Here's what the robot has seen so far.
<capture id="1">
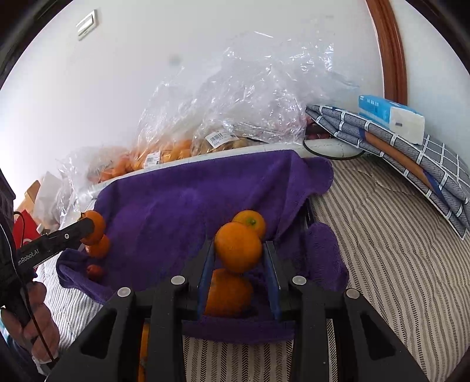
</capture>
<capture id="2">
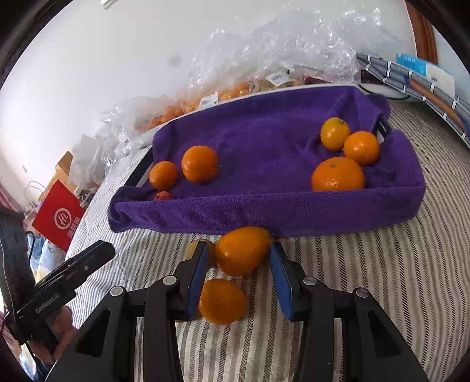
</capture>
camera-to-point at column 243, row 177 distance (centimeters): 18.7
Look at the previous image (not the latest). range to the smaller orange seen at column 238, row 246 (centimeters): 11.1
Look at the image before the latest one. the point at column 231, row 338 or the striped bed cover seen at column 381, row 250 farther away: striped bed cover seen at column 381, row 250
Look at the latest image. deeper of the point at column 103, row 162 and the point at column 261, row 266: point at column 103, row 162
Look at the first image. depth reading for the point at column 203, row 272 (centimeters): 8.3
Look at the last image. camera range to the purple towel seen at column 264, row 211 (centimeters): 12.1
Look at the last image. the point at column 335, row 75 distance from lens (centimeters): 21.3
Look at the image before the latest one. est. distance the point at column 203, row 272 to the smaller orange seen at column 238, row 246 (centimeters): 3.4
